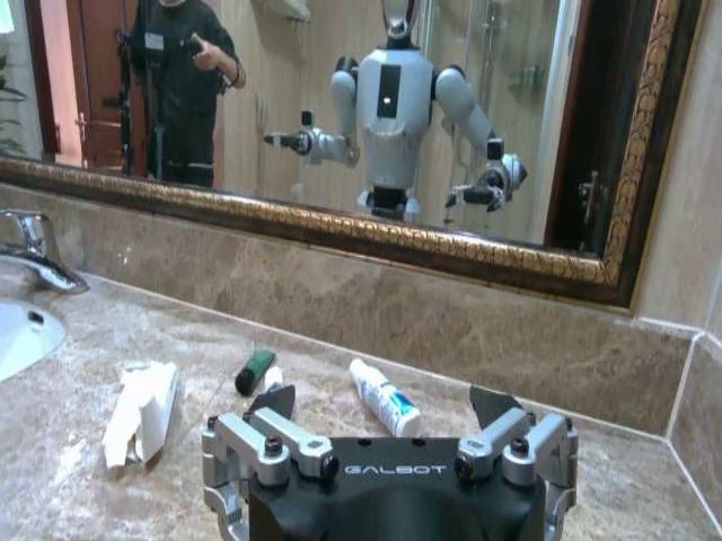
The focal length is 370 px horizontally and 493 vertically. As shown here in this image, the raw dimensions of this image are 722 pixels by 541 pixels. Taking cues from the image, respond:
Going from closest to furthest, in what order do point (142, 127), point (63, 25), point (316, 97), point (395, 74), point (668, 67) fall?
1. point (668, 67)
2. point (395, 74)
3. point (142, 127)
4. point (63, 25)
5. point (316, 97)

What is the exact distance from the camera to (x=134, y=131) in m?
1.63

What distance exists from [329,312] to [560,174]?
4.037 ft

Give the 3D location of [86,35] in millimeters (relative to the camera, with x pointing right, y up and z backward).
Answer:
(-1657, 1101, -2186)

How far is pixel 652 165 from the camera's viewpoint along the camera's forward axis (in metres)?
0.46

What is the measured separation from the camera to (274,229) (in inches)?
25.36

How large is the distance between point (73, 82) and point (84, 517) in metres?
2.66

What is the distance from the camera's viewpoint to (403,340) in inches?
23.94

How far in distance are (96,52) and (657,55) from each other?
274.7 centimetres

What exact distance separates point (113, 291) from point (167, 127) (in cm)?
111.1

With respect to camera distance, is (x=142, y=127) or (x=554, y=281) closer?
(x=554, y=281)

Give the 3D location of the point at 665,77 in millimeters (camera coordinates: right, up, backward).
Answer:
(365, 185, -441)

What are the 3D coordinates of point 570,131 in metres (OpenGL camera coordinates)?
(0.809, 0.438, -1.428)

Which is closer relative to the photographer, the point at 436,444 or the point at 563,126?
the point at 436,444

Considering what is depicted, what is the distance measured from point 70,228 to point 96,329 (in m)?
0.31

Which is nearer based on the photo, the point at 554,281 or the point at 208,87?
the point at 554,281

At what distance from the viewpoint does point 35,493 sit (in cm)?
36.4

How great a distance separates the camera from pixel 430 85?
130.9cm

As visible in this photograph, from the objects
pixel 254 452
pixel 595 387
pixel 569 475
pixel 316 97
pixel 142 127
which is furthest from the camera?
pixel 316 97

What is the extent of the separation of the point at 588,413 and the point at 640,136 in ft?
0.96

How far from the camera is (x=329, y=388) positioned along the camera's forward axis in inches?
21.72

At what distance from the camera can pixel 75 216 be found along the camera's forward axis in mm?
807

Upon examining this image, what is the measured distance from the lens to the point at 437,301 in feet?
1.90
